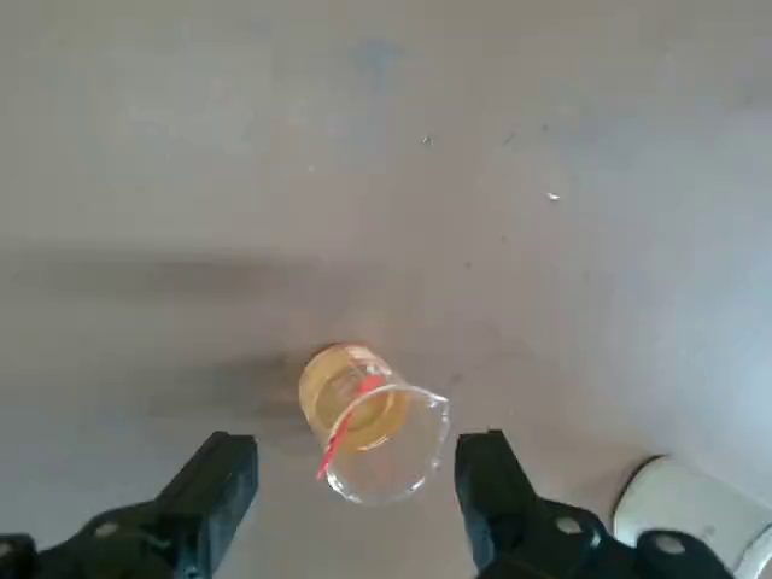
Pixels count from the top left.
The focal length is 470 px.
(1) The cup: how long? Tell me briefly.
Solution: Roughly 11.0 cm.
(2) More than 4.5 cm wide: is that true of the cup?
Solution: yes
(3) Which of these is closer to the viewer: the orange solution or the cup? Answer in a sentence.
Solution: It's the orange solution.
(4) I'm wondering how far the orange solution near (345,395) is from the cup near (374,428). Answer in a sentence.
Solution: It's about 5.9 cm.
